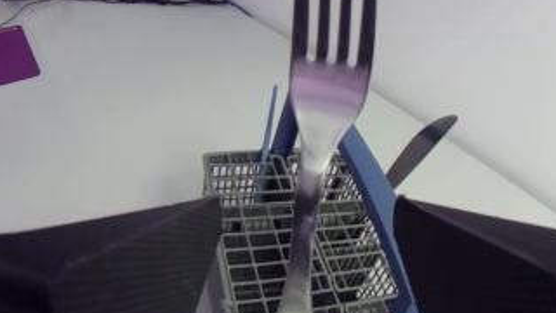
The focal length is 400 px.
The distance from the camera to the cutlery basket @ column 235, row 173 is 35.4 cm.
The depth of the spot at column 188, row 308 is 9.7 cm.
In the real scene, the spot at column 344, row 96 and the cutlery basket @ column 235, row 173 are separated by 25.5 cm, point to point.
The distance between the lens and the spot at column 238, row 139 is 57.6 cm.
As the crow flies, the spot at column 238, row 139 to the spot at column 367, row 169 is 37.4 cm.
